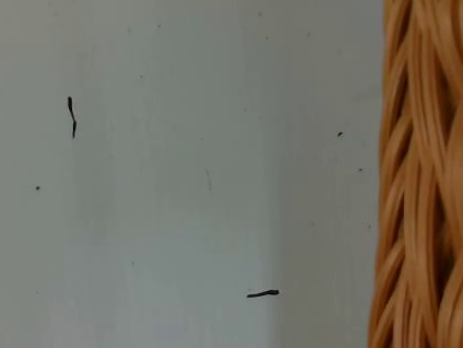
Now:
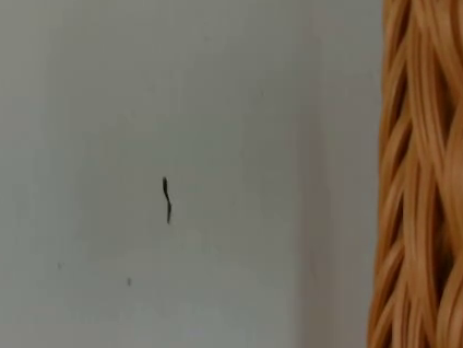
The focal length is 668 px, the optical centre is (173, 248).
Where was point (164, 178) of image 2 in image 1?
[69, 96]
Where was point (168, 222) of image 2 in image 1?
[72, 140]
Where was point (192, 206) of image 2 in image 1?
[95, 122]
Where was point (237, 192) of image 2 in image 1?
[136, 111]
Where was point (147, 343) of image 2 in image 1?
[57, 245]
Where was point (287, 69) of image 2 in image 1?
[180, 1]
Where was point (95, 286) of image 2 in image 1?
[7, 191]
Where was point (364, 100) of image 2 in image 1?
[250, 32]
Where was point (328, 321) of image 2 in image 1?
[222, 231]
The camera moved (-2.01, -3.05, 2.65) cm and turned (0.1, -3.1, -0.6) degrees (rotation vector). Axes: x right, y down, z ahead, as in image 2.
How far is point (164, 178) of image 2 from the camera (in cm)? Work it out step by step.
Match in image 1: (69, 96)
Lens distortion: small
With the camera's turn undone = (69, 96) rotated by (-0.1, 3.1, 0.6) degrees = (107, 97)
Parallax in y = 97 - 178 = -81 px
Pixels from centre = 97 - 248 = -151 px
Depth = (focal length * move down - pixels from centre * move ahead) / parallax = (668 * (-3.05) - (-151) * 2.65) / (-81) = (-2037.4 - (-400.15)) / (-81) = -1637.25 / (-81) = 20.2 cm
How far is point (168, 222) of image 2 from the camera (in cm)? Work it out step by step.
Match in image 1: (72, 140)
Lens distortion: small
With the camera's turn undone = (72, 140) rotated by (-0.1, 3.1, 0.6) degrees = (110, 141)
Parallax in y = 141 - 222 = -81 px
Pixels from centre = 141 - 248 = -107 px
Depth = (focal length * move down - pixels from centre * move ahead) / parallax = (668 * (-3.05) - (-107) * 2.65) / (-81) = (-2037.4 - (-283.55)) / (-81) = -1753.85 / (-81) = 21.7 cm
